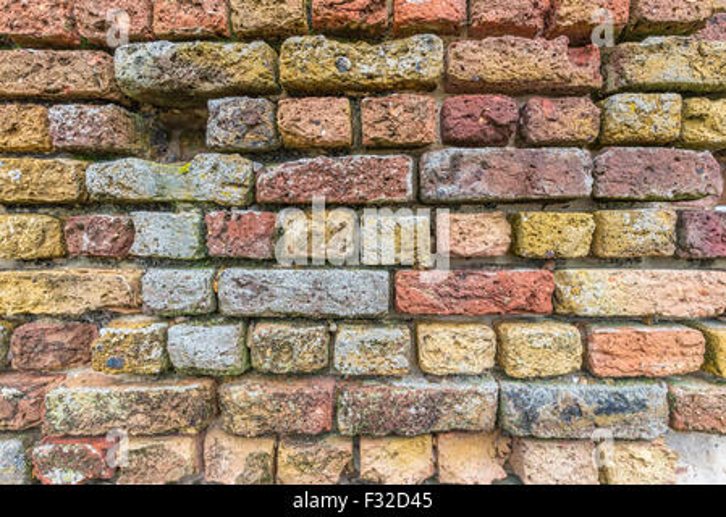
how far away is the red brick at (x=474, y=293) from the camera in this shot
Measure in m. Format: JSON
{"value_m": 0.546}
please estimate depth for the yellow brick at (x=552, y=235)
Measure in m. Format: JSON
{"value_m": 0.546}
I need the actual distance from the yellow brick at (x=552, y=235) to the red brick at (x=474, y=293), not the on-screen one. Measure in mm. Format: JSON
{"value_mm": 133}
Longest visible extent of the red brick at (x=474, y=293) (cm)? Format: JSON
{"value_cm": 21.6}
